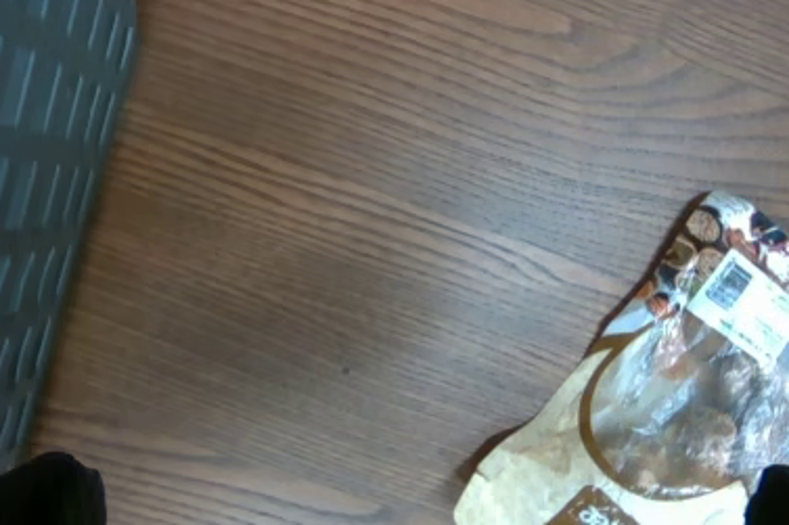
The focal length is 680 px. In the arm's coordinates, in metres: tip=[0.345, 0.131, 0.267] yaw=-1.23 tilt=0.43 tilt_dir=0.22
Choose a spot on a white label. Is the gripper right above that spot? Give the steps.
White label: pixel (744, 304)
Where the gripper would land: (387, 301)
Error right in the image ≈ 0.183 m
Error up in the image ≈ 0.003 m
Image right, in the arm's axes = (cos(yaw), sin(yaw)) = (cos(-1.23), sin(-1.23)) = (0.334, -0.942)
Image up, in the arm's axes = (-sin(yaw), cos(yaw)) = (0.942, 0.334)
Move = error right × image right + error up × image up = 0.183 × (0.334, -0.942) + 0.003 × (0.942, 0.334) = (0.064, -0.171) m
New position = tip + move = (0.345, 0.131) + (0.064, -0.171) = (0.409, -0.040) m
Length of the move = √(0.064² + (-0.171)²) = 0.183 m
Lined up (within 0.02 m)? 0.183 ≥ 0.02, so no
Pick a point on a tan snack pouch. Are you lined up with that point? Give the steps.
Tan snack pouch: pixel (744, 375)
Where the gripper would land: (387, 301)
Error right in the image ≈ 0.182 m
Error up in the image ≈ -0.033 m
Image right, in the arm's axes = (cos(yaw), sin(yaw)) = (cos(-1.23), sin(-1.23)) = (0.334, -0.942)
Image up, in the arm's axes = (-sin(yaw), cos(yaw)) = (0.942, 0.334)
Move = error right × image right + error up × image up = 0.182 × (0.334, -0.942) + (-0.033) × (0.942, 0.334) = (0.030, -0.182) m
New position = tip + move = (0.345, 0.131) + (0.030, -0.182) = (0.375, -0.051) m
Length of the move = √(0.030² + (-0.182)²) = 0.184 m
Lined up (within 0.02 m)? 0.184 ≥ 0.02, so no
